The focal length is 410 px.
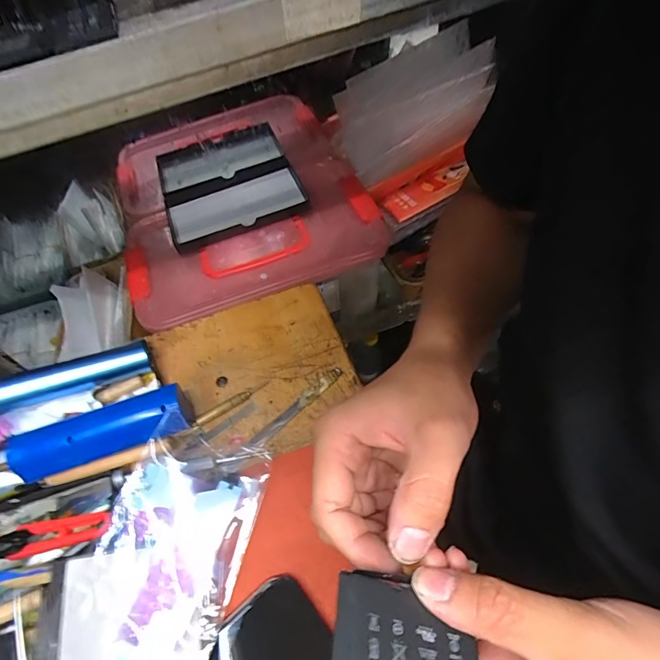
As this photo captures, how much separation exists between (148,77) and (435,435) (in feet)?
0.854

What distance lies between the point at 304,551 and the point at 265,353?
0.179 metres

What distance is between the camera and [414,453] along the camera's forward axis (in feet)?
0.628

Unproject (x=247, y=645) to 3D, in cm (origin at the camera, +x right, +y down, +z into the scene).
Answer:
(-5.1, 19.5, 23.1)

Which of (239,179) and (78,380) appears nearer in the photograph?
(78,380)

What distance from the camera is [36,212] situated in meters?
0.679

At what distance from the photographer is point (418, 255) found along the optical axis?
0.650 meters

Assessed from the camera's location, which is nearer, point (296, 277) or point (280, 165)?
point (296, 277)

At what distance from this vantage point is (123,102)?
263 mm

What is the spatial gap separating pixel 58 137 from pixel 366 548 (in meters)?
0.302

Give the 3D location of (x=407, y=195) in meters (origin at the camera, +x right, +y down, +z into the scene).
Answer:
(0.099, -0.173, 0.579)

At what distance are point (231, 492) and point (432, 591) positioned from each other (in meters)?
0.147

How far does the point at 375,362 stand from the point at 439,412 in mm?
795

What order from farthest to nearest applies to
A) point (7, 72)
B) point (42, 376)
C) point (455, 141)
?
point (455, 141) > point (42, 376) > point (7, 72)

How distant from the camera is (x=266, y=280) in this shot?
48.6 centimetres

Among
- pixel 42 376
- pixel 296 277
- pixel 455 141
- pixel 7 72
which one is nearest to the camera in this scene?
pixel 7 72

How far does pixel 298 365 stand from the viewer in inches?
14.80

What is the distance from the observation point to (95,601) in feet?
0.746

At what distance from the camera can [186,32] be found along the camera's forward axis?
9.78 inches

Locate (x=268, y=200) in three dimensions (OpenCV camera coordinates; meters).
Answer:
(-0.083, -0.166, 0.561)

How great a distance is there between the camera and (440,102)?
0.544 m

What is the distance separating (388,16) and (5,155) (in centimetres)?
25.5
